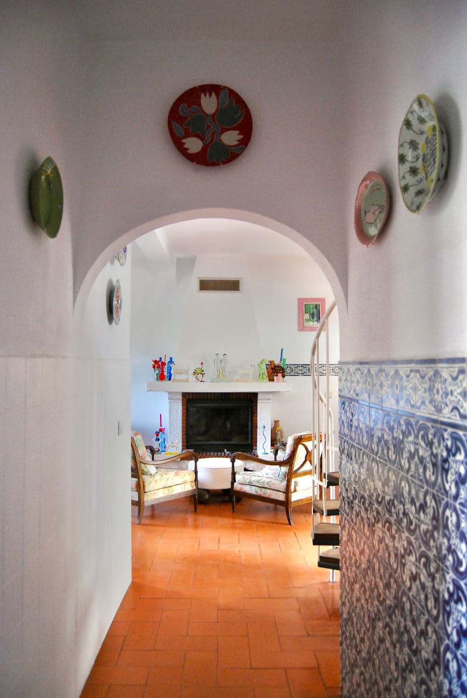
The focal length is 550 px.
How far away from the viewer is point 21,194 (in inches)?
70.2

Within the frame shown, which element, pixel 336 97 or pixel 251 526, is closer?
pixel 336 97

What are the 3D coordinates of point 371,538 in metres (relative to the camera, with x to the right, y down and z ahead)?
(0.49, 0.67, 1.93)

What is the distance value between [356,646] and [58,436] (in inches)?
56.4

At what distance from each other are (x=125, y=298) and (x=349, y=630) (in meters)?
2.53

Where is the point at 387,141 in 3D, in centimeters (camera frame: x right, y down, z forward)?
(51, -69, 181)

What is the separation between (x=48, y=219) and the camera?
1.97m

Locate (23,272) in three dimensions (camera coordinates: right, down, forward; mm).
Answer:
(-700, -255, 1820)

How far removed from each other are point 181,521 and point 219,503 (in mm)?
828

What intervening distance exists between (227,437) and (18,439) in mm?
5837

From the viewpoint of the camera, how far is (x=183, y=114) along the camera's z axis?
7.97 ft

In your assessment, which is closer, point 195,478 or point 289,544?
point 289,544

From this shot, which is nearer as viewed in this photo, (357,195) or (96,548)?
(357,195)

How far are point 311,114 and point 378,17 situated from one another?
639mm

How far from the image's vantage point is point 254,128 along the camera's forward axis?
2.46 metres

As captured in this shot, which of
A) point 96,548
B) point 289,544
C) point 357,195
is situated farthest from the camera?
point 289,544

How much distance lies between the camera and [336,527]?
9.75 feet

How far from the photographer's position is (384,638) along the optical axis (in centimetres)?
173

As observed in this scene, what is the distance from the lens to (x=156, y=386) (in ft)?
23.6

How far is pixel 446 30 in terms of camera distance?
1270 mm

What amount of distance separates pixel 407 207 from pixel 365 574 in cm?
132

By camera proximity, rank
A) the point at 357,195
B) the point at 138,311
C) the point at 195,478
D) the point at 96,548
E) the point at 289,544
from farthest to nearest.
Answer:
the point at 138,311
the point at 195,478
the point at 289,544
the point at 96,548
the point at 357,195

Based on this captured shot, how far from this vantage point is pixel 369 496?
196 centimetres
